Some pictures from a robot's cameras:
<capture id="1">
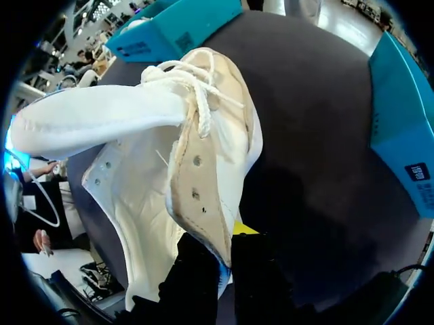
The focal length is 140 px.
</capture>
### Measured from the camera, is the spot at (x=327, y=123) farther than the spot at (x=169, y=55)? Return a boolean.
False

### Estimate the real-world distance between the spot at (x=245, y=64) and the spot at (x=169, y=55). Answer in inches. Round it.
7 inches.

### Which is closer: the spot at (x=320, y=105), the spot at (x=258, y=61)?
The spot at (x=320, y=105).

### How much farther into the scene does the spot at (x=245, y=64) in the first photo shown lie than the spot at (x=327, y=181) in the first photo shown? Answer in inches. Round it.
2 inches.

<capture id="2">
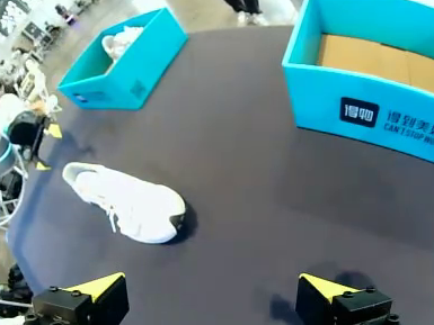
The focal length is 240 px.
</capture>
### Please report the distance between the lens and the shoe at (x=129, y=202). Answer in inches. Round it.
14 inches.

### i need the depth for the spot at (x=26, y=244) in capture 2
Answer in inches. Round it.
24 inches.

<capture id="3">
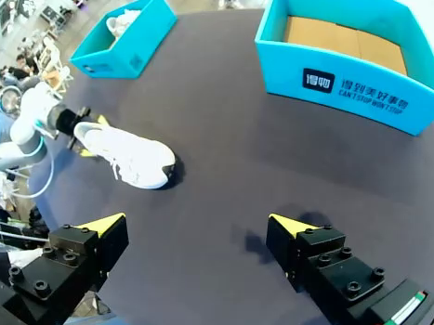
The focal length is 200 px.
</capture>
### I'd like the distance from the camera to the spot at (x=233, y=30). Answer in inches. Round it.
19 inches.

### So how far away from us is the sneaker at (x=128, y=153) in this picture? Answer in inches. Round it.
14 inches.

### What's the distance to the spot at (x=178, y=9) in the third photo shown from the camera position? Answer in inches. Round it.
78 inches.

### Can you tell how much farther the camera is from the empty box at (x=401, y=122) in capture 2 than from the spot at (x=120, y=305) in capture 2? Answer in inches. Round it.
6 inches.

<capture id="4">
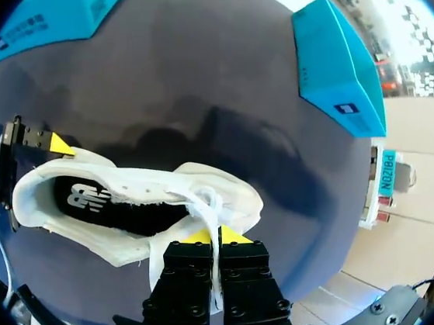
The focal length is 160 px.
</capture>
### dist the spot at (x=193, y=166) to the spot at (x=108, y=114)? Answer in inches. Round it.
5 inches.

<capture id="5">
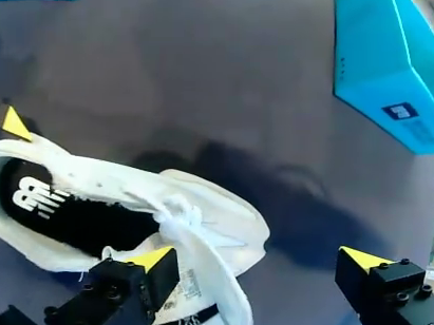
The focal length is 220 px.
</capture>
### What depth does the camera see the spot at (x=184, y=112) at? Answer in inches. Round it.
9 inches.

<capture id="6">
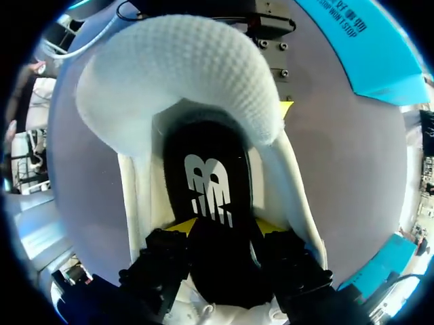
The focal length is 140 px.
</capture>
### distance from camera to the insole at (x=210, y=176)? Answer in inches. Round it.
4 inches.

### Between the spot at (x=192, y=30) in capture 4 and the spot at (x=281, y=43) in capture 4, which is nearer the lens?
The spot at (x=192, y=30) in capture 4.

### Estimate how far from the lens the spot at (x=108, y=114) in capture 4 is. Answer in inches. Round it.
7 inches.

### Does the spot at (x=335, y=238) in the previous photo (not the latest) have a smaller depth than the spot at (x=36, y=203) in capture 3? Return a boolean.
True

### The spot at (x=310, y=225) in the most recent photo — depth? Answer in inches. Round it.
3 inches.

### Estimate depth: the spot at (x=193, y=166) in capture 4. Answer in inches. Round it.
8 inches.

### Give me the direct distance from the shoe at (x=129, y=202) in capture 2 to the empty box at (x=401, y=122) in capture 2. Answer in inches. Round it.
17 inches.

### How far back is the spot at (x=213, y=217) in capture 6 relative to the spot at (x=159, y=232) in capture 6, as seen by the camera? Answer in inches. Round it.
1 inch.

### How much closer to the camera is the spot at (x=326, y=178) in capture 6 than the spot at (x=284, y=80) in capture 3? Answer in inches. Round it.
7 inches.

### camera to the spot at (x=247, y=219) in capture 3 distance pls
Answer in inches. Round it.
13 inches.

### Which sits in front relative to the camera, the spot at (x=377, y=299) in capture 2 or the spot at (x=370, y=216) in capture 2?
The spot at (x=377, y=299) in capture 2.

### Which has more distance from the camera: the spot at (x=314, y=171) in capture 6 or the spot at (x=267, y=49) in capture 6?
The spot at (x=314, y=171) in capture 6.

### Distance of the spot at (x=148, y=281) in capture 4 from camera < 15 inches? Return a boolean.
True

